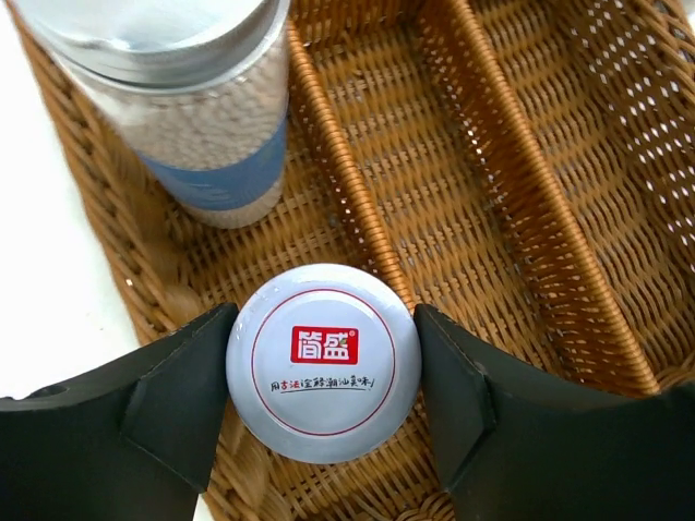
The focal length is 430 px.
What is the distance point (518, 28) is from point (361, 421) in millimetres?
257

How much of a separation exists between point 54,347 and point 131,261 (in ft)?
0.30

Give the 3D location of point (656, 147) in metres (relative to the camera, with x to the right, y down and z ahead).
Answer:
(0.172, -0.063, 0.239)

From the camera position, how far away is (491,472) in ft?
0.25

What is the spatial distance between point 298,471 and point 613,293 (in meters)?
0.20

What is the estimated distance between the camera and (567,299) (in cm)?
21.5

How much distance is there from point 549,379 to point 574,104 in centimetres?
23.6

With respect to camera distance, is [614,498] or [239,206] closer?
[614,498]

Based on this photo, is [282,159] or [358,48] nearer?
[282,159]

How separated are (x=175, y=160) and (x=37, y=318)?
0.495 ft

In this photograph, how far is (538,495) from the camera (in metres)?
0.06

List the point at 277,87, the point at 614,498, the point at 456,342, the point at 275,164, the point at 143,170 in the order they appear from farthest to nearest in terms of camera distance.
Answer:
the point at 143,170
the point at 275,164
the point at 277,87
the point at 456,342
the point at 614,498

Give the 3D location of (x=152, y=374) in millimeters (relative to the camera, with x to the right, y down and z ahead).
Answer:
(-39, 23, 84)

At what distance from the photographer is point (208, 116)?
109mm

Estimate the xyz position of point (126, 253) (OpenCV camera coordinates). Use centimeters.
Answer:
(-9.0, -0.3, 17.0)

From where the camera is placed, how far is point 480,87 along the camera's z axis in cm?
21.3

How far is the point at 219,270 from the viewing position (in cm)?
22.2

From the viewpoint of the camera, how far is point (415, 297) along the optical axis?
0.765 ft

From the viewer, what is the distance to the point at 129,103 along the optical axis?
0.326 feet

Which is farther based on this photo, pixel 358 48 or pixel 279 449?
pixel 358 48

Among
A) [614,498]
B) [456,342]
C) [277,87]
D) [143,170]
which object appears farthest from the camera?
[143,170]

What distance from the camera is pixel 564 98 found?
0.851 feet

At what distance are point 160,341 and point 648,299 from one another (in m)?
0.26
